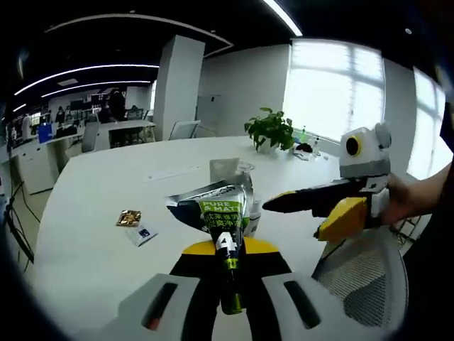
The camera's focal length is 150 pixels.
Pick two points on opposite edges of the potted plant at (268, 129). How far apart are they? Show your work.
True span: about 35.0 cm
Edge pixels: (246, 132), (292, 127)
Apparent span = sqrt((292 - 246)^2 + (132 - 127)^2) = 46 px
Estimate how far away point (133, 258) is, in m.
0.216
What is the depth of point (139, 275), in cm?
18.7
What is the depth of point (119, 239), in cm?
24.6
